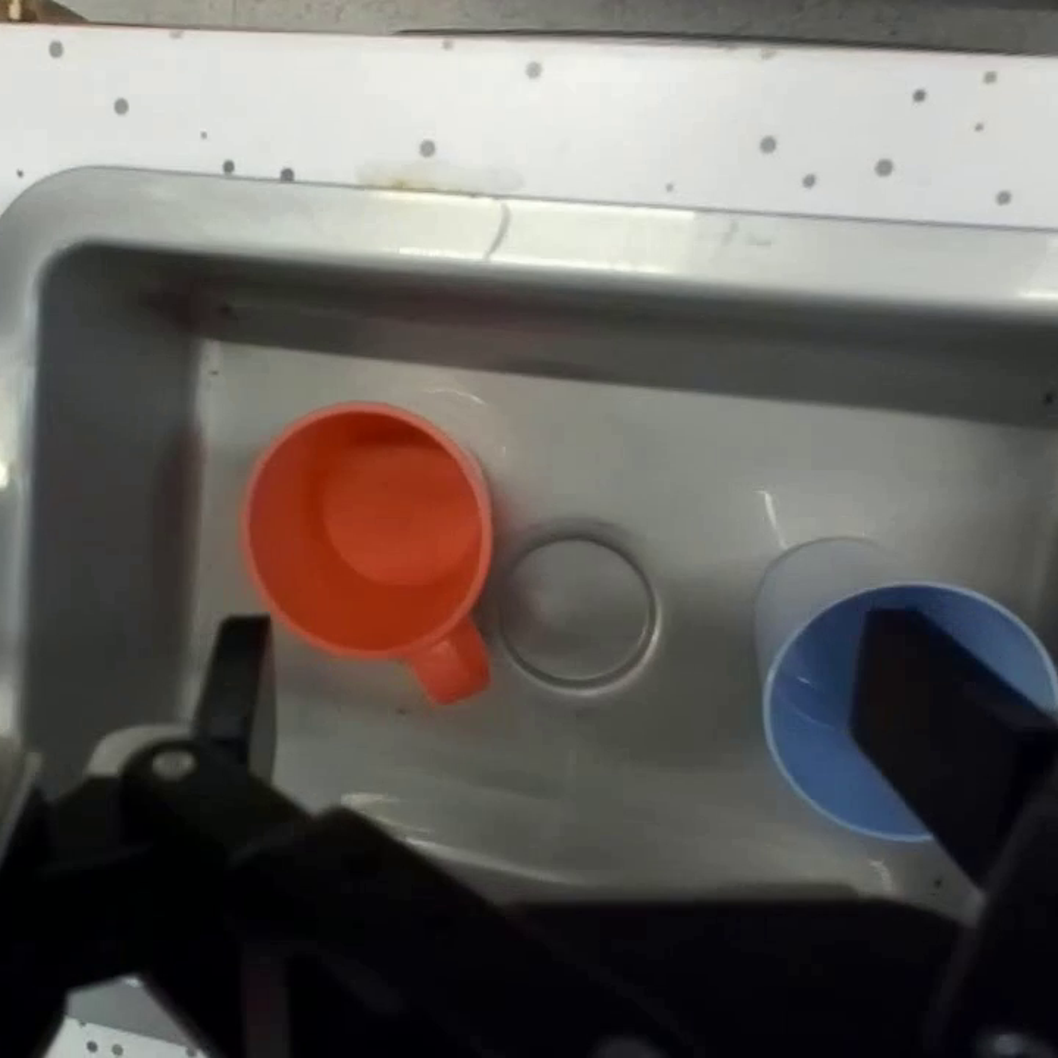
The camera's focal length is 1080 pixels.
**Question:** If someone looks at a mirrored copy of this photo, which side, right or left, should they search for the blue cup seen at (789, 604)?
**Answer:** Left

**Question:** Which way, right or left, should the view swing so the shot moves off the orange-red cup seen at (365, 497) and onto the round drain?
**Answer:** Right

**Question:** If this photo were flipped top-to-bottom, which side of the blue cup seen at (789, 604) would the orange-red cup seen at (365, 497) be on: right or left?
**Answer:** Left

